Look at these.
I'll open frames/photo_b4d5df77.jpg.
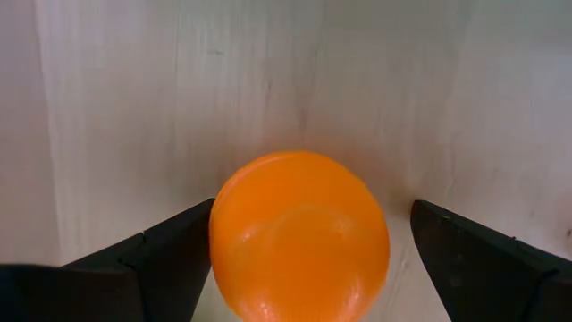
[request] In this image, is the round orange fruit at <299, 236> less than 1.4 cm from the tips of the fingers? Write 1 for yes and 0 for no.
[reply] 0
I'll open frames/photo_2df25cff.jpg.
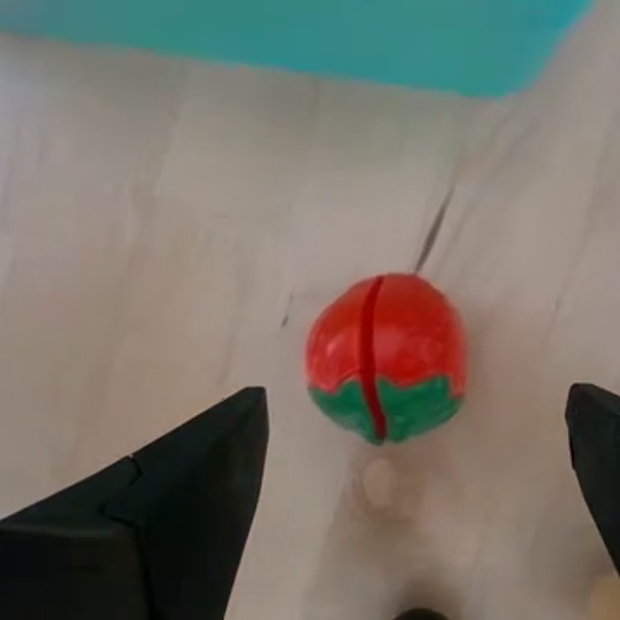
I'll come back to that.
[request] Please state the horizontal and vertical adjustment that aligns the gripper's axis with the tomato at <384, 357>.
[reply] 0.3 cm left and 0.3 cm up.
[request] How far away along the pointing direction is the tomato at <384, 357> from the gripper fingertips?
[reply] Around 1.9 cm.
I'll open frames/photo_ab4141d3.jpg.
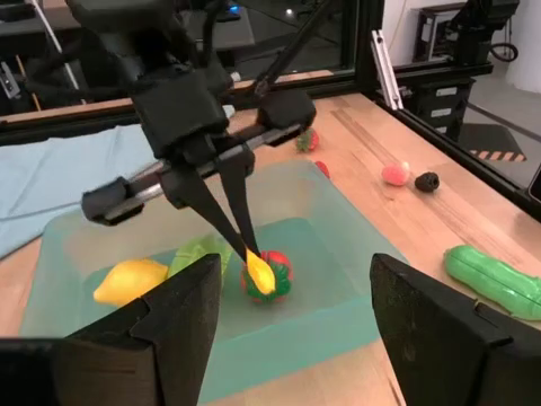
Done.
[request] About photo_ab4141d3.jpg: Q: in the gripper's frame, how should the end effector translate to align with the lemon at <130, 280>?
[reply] 12.0 cm left and 10.2 cm down.
